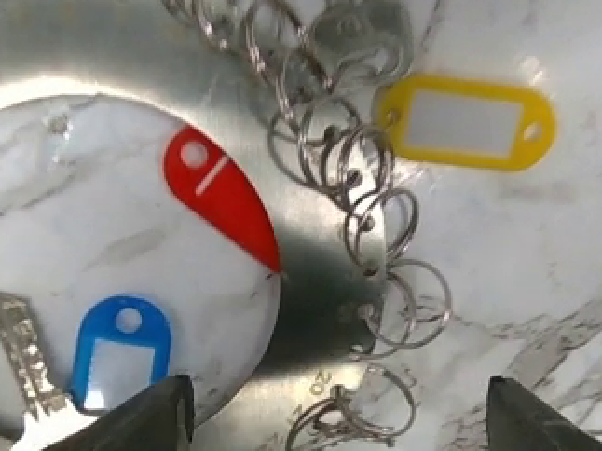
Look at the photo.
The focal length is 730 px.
If this photo were flipped vertically, top to bottom, would the yellow tag seen at x=440, y=118 be on the left or right side of the blue tag seen at x=125, y=321? Right.
Which border of the image, left or right, is nearer to the blue tag seen at x=125, y=321? Left.
If a tool sweeps the red tag seen at x=204, y=177 leftward in the camera image, does the red tag seen at x=204, y=177 get closer to the silver key seen at x=51, y=416? Yes.
Which of the red tag seen at x=204, y=177 or the silver key seen at x=51, y=416 could be slid left, as the camera sees it, without getting any closer to the other? The silver key.
Zoomed in at the top of this image and scrolling down, which of the yellow tag seen at x=440, y=118 or the blue tag seen at x=125, y=321 comes into view first? The yellow tag.
